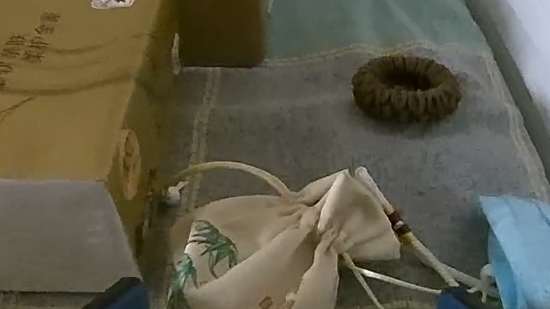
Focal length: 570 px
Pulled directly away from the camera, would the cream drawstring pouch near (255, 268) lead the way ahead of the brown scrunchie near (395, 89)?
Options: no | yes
no
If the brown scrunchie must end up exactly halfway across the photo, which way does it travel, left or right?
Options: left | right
left
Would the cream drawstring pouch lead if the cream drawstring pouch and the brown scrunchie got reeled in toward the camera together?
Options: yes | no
yes
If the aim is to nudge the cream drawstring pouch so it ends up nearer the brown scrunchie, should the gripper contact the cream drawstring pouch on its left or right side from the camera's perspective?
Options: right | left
left
